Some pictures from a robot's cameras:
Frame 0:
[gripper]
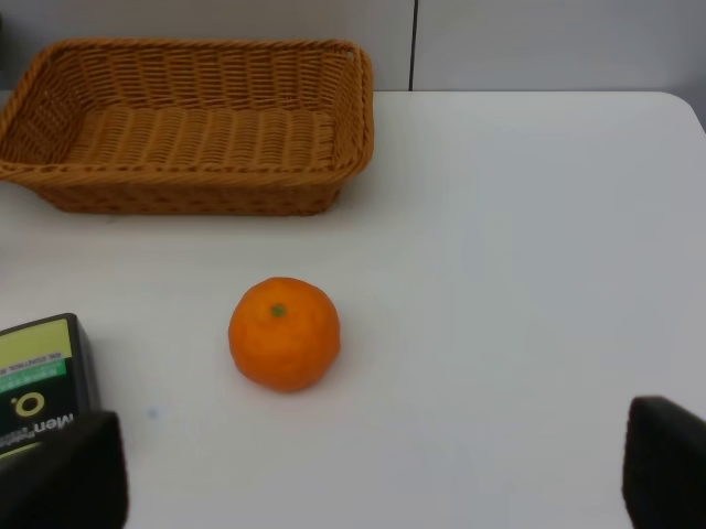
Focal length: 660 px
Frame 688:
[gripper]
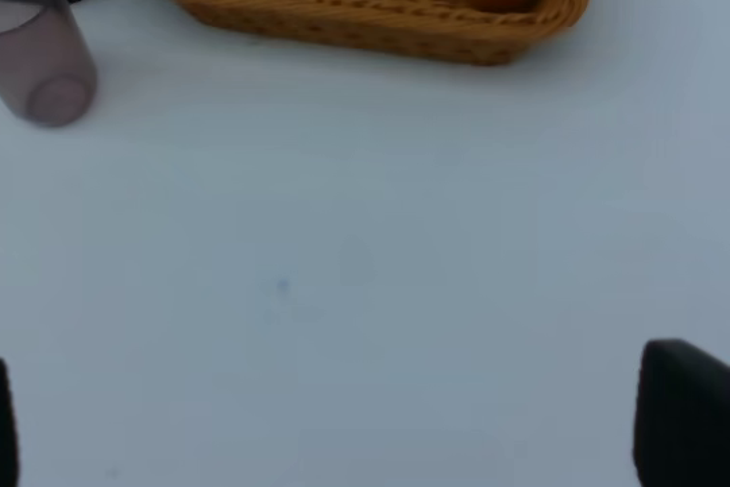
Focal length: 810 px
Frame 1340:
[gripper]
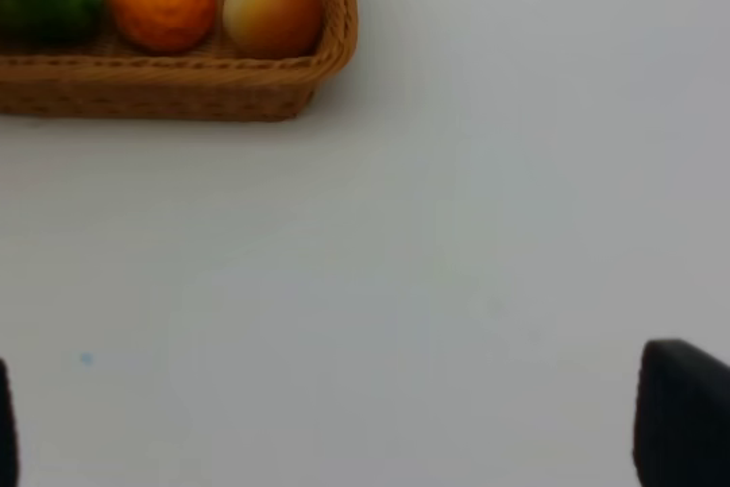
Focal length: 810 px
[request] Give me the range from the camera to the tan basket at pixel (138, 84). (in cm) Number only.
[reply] 50.0
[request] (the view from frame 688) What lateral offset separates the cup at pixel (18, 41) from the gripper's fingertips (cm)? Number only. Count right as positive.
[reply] -16.4
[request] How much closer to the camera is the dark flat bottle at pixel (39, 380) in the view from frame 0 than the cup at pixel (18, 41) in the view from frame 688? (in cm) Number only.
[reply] 7.0
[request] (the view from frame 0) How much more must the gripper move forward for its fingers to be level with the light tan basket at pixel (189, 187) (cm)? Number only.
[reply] 39.6
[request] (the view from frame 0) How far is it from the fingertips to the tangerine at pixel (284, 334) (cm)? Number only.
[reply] 28.7
